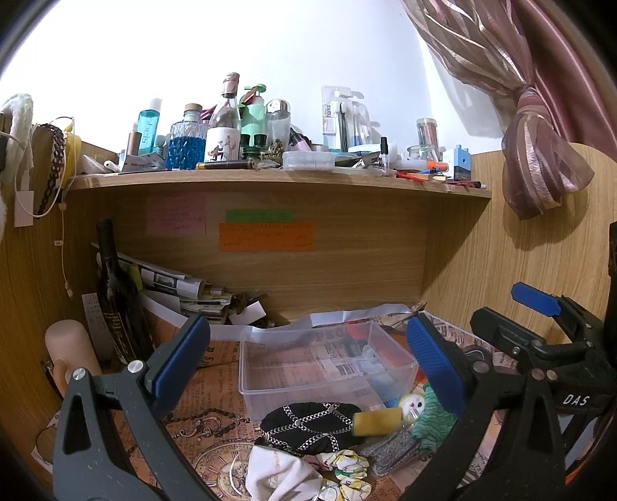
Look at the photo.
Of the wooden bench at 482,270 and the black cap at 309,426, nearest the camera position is the black cap.
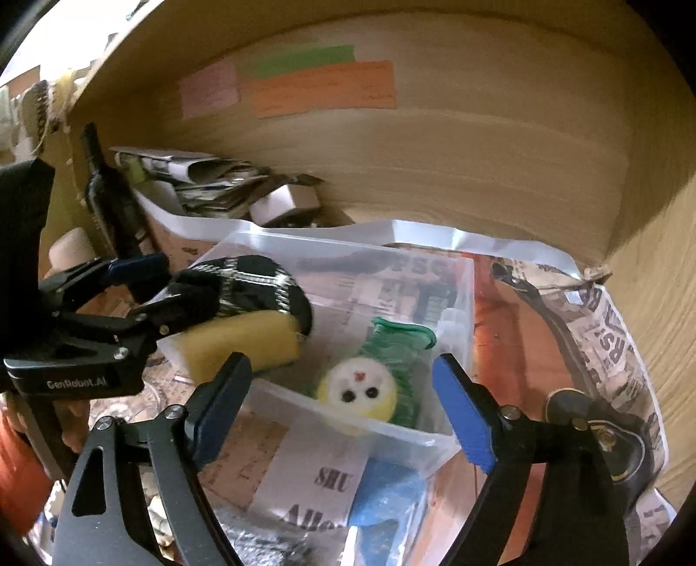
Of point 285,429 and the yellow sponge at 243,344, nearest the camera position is the yellow sponge at 243,344.
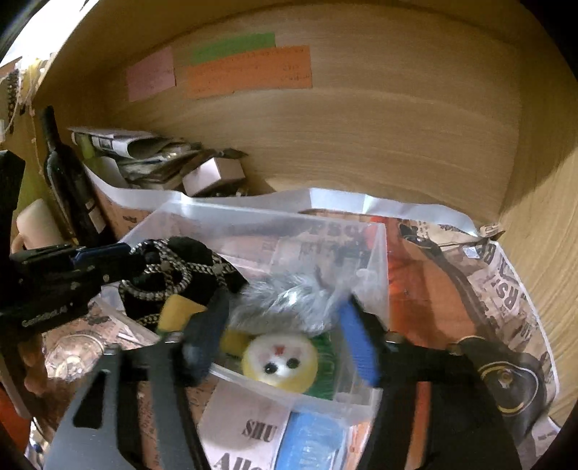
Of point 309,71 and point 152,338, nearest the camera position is point 152,338.
